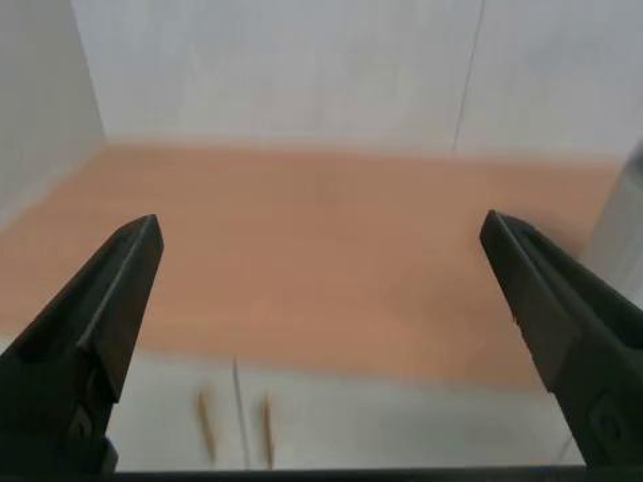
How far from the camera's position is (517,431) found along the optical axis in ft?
1.833

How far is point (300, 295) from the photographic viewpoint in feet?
1.710

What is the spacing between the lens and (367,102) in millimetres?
902

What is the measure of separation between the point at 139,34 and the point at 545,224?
80.6 cm

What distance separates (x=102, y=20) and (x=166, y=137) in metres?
0.258

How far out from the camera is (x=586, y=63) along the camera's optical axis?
32.66 inches

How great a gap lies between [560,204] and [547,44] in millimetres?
333

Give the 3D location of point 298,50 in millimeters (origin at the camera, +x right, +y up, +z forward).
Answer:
(-47, 369, 846)

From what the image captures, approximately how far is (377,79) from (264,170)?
12.26 inches

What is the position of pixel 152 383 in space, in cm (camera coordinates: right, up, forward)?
(-22.0, -18.4, 55.0)

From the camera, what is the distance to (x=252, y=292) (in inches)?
20.65

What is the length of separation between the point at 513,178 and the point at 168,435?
69.3cm

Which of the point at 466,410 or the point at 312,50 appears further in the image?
the point at 312,50

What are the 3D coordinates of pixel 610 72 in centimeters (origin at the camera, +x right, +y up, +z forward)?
(52.9, 30.9, 83.8)

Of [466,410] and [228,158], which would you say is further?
[228,158]

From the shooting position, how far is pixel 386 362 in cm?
45.4

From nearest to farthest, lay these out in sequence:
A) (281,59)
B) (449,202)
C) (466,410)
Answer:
(466,410)
(449,202)
(281,59)

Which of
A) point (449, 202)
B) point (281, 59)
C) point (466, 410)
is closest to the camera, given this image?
point (466, 410)

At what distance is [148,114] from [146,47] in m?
0.147

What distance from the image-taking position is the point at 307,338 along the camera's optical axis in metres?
0.474

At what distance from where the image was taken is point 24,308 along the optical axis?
50.2cm

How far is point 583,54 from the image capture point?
82.0 centimetres

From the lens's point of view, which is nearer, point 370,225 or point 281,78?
point 370,225
